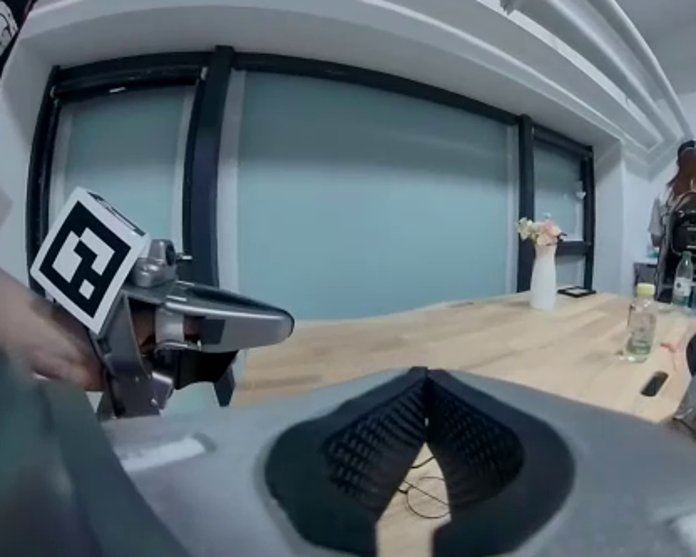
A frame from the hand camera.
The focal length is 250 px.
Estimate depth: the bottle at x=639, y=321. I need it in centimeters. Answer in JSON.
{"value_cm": 29.8}
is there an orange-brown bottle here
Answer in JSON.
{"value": false}
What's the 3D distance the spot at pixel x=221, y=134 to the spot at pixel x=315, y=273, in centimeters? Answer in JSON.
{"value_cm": 71.8}
